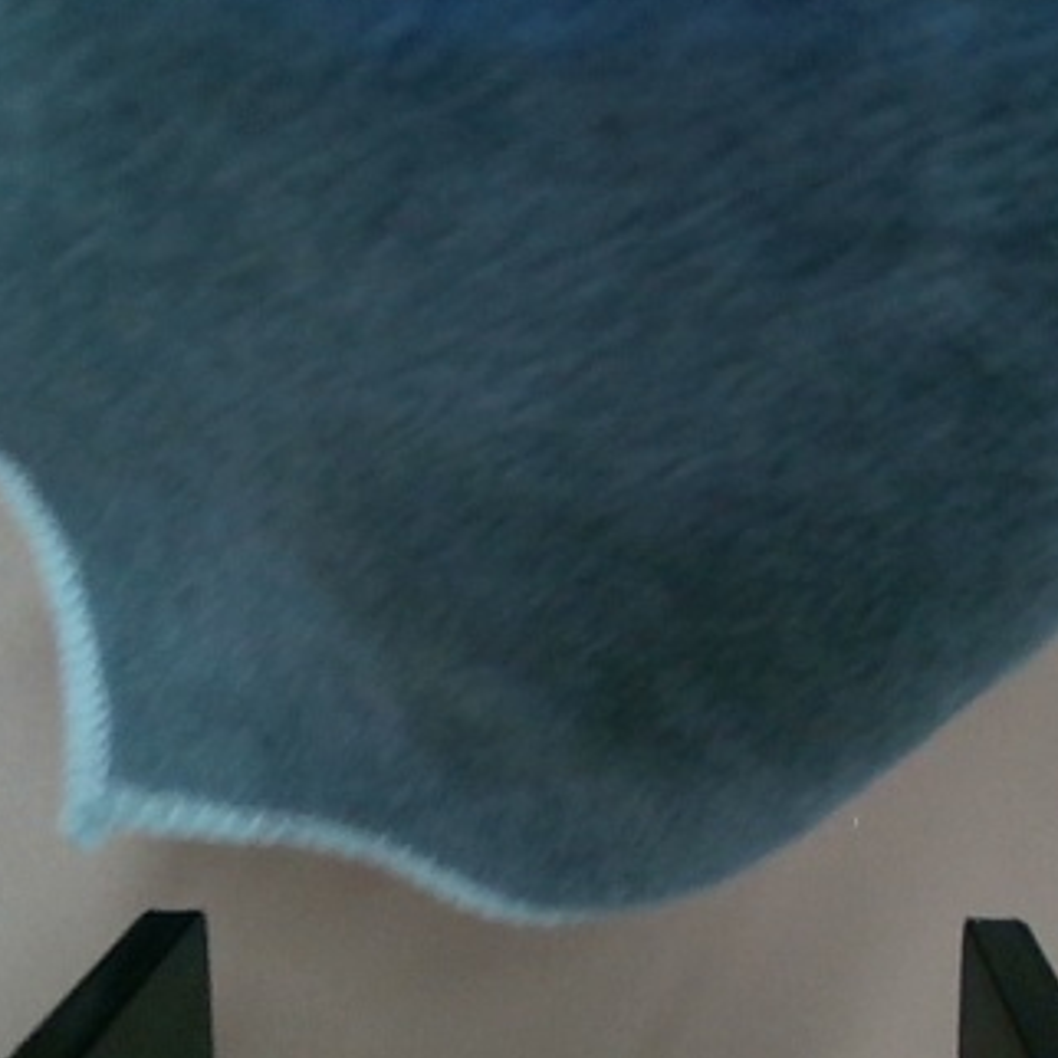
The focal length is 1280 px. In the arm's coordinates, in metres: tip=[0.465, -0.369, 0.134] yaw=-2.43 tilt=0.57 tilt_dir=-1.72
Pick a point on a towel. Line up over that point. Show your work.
Towel: pixel (583, 211)
Going straight down, the gripper lands at: (355, 898)
Offset right in the image ≈ -0.024 m, after correcting for the viewing angle (in raw pixels, the point is right of the landing spot)
Offset up in the image ≈ 0.071 m
Image right, in the arm's axes = (cos(yaw), sin(yaw)) = (cos(-2.43), sin(-2.43)) = (-0.757, -0.653)
Image up, in the arm's axes = (-sin(yaw), cos(yaw)) = (0.653, -0.757)
Move = offset right × image right + offset up × image up = -0.024 × (-0.757, -0.653) + 0.071 × (0.653, -0.757) = (0.065, -0.038) m
Goal = tip + move = (0.465, -0.369) + (0.065, -0.038) = (0.530, -0.407) m
Distance to move = √(0.065² + (-0.038)²) = 0.075 m
Lined up before moving (within 0.02 m)? 0.075 ≥ 0.02, so no
